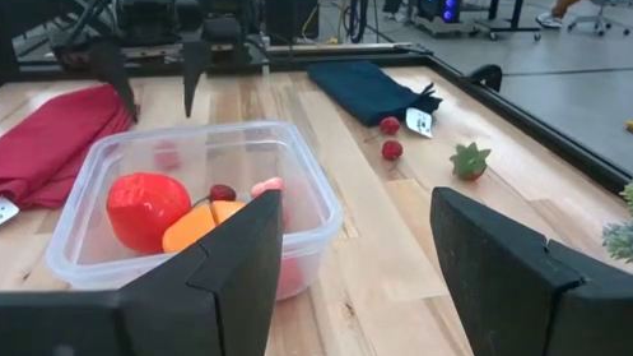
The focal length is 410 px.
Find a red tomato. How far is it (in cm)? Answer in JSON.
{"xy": [148, 198], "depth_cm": 29.6}
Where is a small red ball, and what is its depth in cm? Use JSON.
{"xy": [391, 148], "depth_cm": 46.1}
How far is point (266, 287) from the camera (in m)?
0.083
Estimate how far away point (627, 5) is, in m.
5.099
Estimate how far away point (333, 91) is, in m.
0.623
